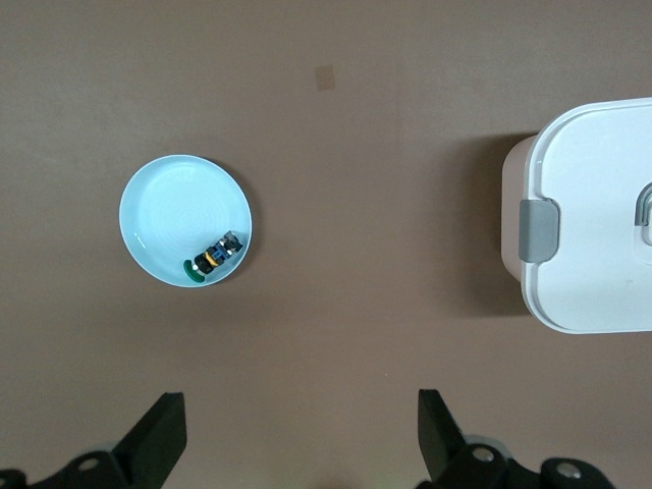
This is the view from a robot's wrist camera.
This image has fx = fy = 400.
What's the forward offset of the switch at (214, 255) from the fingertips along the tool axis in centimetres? 36.8 cm.
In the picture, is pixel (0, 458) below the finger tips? Yes.
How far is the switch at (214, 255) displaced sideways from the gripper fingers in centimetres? Left by 14.4 cm.
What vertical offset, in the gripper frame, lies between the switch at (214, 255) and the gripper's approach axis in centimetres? Up by 2.2 cm.
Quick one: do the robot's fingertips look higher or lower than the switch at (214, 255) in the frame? Lower.
